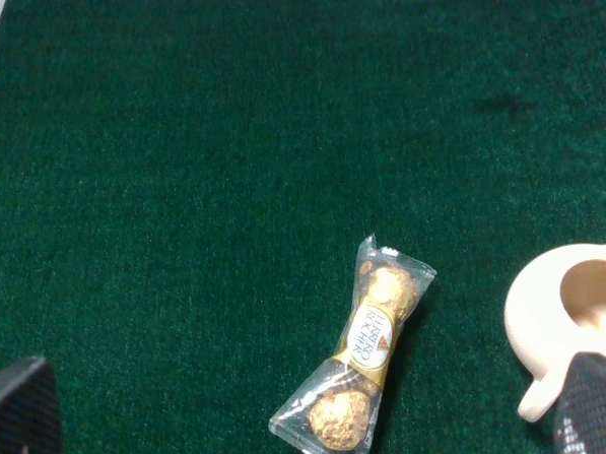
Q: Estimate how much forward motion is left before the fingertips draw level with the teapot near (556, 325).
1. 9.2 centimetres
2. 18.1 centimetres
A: 2
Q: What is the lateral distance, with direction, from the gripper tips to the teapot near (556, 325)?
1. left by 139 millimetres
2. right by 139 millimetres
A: 2
